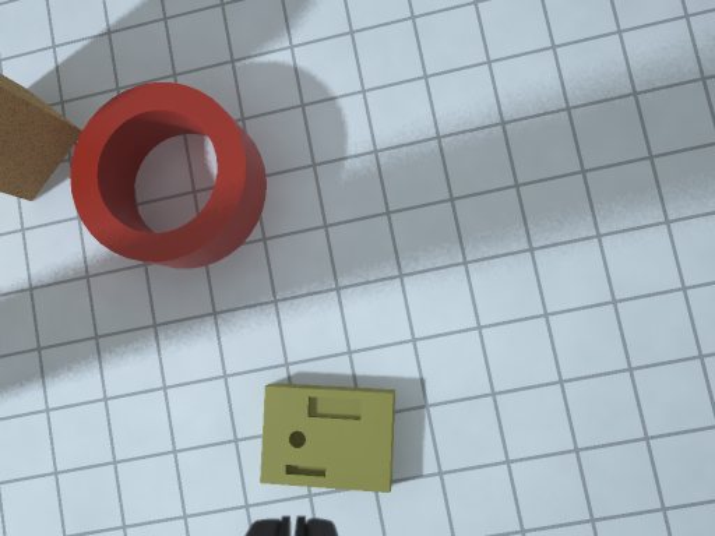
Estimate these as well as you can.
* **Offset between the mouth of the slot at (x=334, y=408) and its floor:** 4 millimetres
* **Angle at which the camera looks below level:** 82 deg
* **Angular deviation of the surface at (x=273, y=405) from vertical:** 90 deg
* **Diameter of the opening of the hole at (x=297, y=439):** 11 millimetres
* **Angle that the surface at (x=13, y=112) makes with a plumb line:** 0 deg
